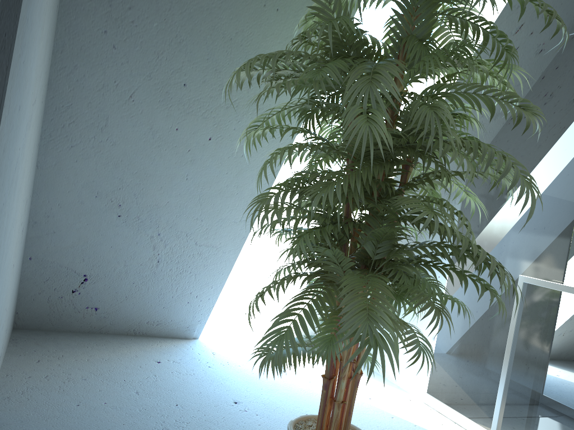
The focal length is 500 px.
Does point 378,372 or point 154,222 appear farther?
point 378,372

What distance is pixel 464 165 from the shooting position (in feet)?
9.38

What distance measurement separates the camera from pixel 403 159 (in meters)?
1.63

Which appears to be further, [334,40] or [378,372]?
[378,372]

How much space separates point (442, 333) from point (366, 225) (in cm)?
161

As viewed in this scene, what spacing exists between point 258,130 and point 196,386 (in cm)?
149

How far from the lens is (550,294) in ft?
7.54

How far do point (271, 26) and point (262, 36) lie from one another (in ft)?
0.18

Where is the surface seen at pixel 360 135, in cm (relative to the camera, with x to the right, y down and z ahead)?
(18, -20, 122)

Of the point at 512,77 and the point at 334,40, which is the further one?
the point at 512,77

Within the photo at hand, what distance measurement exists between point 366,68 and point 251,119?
0.95m

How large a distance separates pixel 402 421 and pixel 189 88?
1.95 metres

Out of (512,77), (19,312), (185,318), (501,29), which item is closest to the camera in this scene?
(512,77)

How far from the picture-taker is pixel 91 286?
2824 millimetres

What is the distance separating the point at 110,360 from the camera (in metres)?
2.67

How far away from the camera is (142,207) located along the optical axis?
2537 millimetres

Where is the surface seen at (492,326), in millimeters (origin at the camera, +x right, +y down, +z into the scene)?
(1060, 574, 2565)

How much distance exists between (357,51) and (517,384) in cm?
179

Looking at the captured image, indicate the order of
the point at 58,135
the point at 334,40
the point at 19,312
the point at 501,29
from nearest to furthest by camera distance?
the point at 334,40 < the point at 58,135 < the point at 501,29 < the point at 19,312

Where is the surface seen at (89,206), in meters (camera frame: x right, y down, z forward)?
(-0.98, -0.04, 2.46)

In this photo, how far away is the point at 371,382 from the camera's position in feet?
10.2

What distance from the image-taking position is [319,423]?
1622 millimetres

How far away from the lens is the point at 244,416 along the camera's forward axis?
2.27 meters
